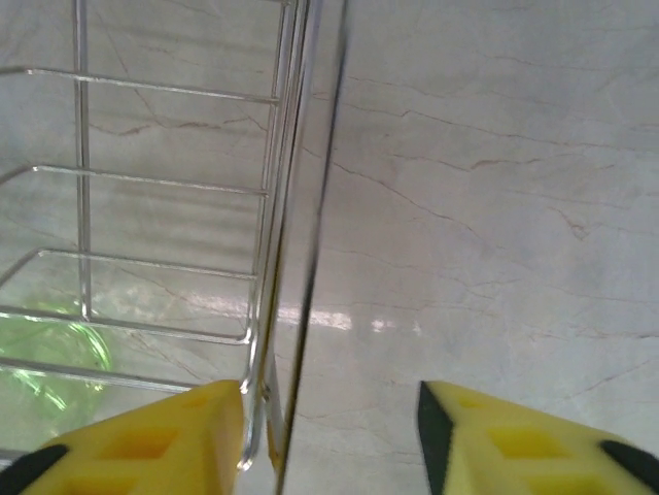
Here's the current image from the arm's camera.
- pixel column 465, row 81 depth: 0.152 m
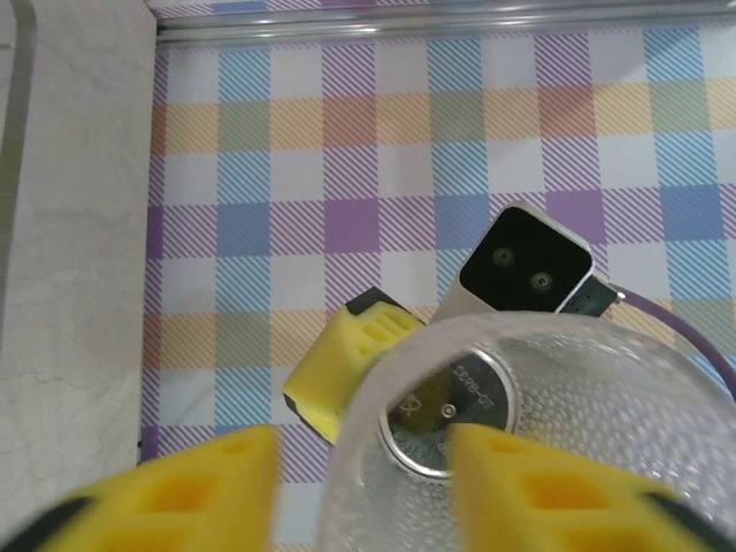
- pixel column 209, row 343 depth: 0.712 m
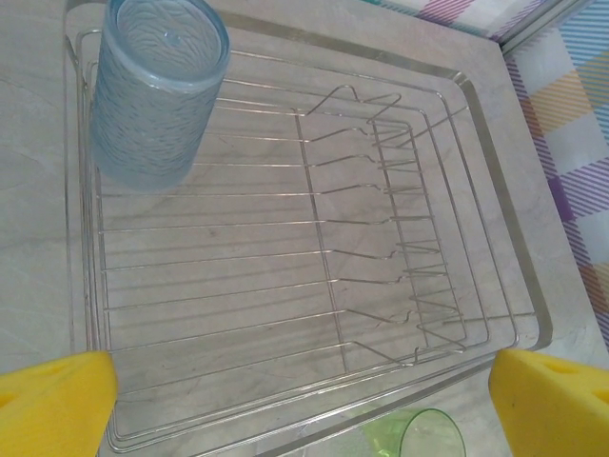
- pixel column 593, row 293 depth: 0.678 m
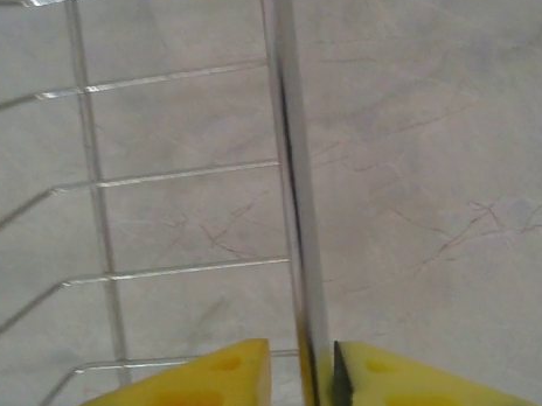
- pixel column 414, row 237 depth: 0.157 m
